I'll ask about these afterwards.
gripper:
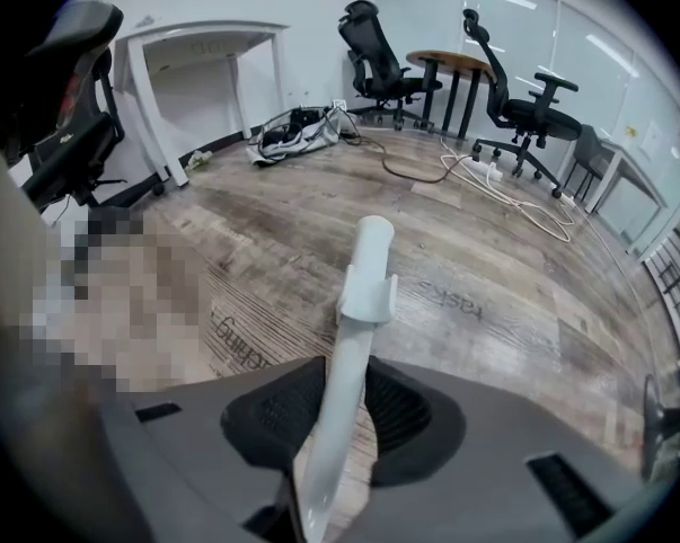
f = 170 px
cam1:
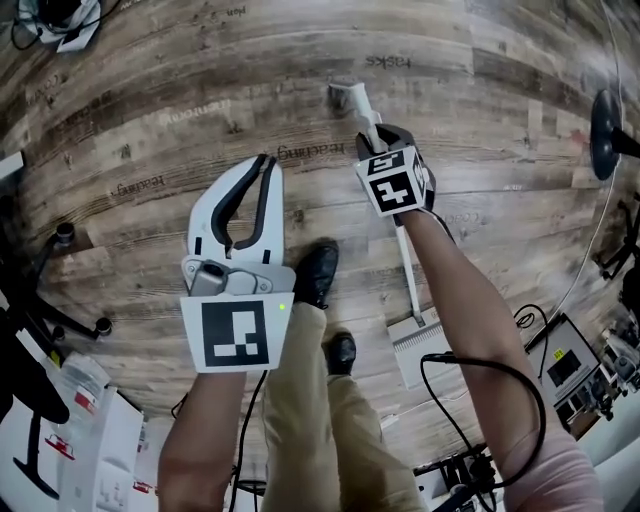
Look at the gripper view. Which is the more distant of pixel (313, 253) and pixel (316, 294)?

Pixel (313, 253).

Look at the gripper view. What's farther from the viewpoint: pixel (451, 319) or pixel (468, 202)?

Pixel (468, 202).

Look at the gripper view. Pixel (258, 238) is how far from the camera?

About 295 millimeters.

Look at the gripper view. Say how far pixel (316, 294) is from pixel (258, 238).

About 167 millimeters.

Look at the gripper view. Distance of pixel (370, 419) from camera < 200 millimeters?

Yes.

